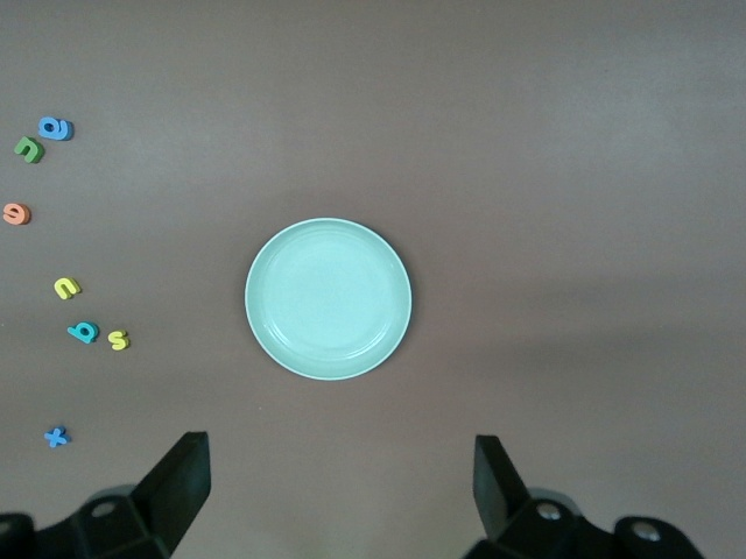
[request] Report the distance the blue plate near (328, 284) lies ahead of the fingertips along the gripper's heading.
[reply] Approx. 39.4 cm
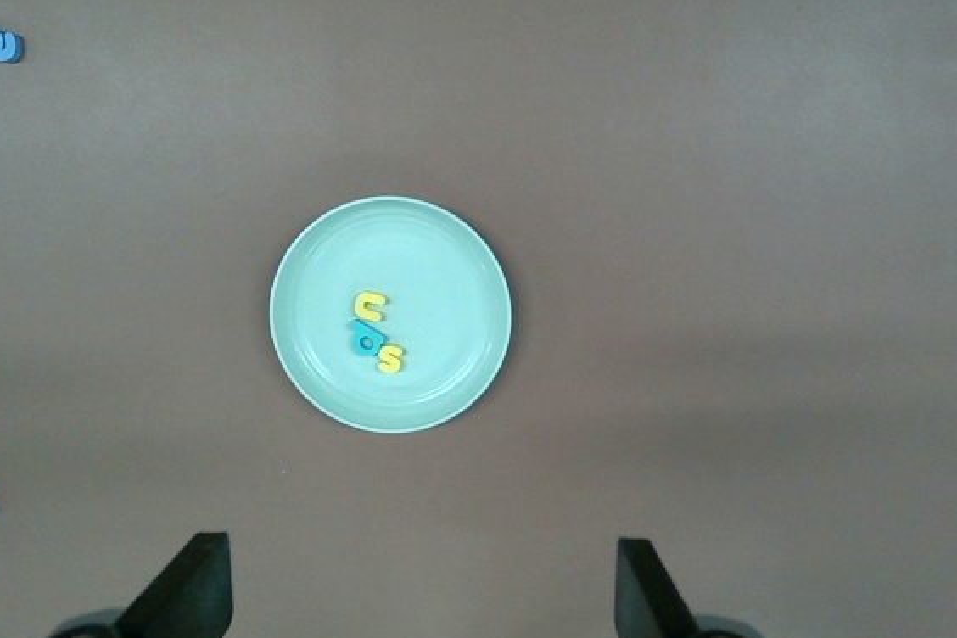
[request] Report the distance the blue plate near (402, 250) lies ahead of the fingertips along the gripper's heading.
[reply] Approx. 39.6 cm
